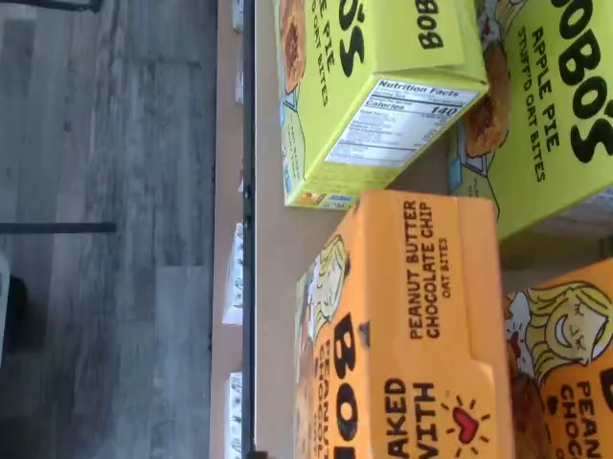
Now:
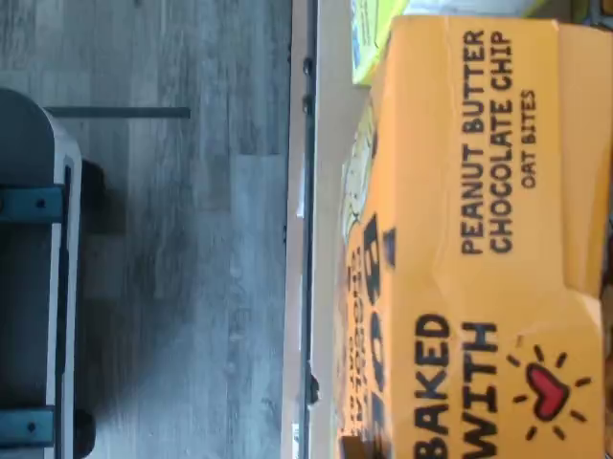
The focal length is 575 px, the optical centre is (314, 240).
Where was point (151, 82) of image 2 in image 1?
[78, 200]
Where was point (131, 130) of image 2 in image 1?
[56, 245]
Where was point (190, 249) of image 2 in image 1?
[112, 361]
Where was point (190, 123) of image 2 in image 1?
[115, 237]
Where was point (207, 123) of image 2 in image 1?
[133, 237]
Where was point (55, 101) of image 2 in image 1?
out of view
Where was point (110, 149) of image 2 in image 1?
[33, 264]
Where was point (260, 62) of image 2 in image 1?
[185, 181]
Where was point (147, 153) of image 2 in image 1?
[70, 267]
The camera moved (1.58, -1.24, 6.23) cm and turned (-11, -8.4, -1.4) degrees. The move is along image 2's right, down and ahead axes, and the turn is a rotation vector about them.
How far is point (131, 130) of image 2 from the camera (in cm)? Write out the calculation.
Same point in image 1: (56, 245)
Lens distortion: small
Without the rotation = (56, 245) rotated by (11, 8.4, 1.4) degrees = (150, 131)
Parallax in x = 150 - 131 = 19 px
Pixels from centre = 150 - 314 = -164 px
Depth = (focal length * move right - pixels from centre * move ahead) / parallax = (575 * 1.58 - (-164) * 6.23) / 19 = (908.5 - (-1021.72)) / 19 = 1930.22 / 19 = 101.6 cm
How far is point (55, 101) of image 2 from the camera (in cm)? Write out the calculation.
Same point in image 1: out of view, so can't triangulate
Depth ~ 99.8 cm
